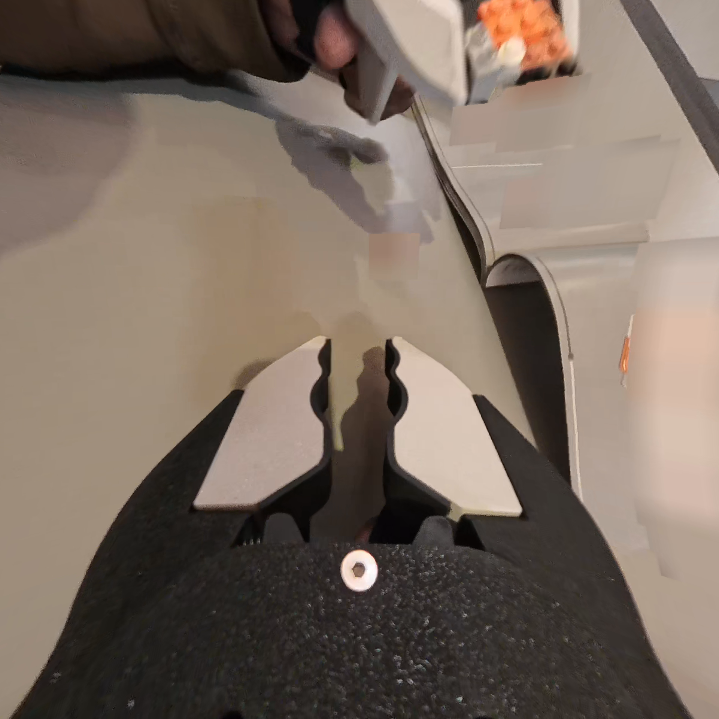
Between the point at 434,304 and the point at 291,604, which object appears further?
the point at 434,304

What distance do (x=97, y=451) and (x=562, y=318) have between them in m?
0.224

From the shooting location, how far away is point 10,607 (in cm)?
11.5

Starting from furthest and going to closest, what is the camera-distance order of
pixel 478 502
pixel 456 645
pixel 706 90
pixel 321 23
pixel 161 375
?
pixel 706 90, pixel 161 375, pixel 321 23, pixel 478 502, pixel 456 645

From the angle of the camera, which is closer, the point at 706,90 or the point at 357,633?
the point at 357,633

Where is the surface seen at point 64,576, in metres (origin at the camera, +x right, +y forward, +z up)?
(-0.118, 0.120, -0.087)

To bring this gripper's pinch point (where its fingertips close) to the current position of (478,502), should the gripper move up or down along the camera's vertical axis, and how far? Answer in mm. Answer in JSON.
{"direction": "down", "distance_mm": 39}

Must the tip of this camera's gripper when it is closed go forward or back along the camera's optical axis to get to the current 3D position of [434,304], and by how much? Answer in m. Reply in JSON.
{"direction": "forward", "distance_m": 0.043}

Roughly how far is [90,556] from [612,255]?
290 mm

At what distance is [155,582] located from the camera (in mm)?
51

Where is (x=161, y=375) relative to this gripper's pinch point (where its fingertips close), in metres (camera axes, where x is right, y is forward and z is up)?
(-0.099, 0.007, -0.016)

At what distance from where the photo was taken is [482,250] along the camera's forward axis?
188 millimetres

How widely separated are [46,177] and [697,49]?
0.654 metres

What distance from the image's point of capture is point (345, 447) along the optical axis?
152 millimetres

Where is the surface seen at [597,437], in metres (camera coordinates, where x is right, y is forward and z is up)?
(0.117, 0.148, -0.038)

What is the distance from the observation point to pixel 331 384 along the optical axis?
0.530ft

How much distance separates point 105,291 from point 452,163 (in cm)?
24.0

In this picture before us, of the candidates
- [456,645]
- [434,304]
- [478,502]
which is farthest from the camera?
[434,304]

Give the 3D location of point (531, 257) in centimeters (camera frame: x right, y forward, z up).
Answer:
(8.9, 15.6, 5.3)

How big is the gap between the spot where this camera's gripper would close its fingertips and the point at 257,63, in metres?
0.202

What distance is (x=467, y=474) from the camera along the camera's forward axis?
7.1 centimetres

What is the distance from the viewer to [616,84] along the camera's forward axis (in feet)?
0.986

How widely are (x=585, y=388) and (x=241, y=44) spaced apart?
0.279 metres

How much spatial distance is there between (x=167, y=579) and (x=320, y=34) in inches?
7.21

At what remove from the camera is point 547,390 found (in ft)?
0.582

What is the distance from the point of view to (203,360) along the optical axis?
15.7 centimetres
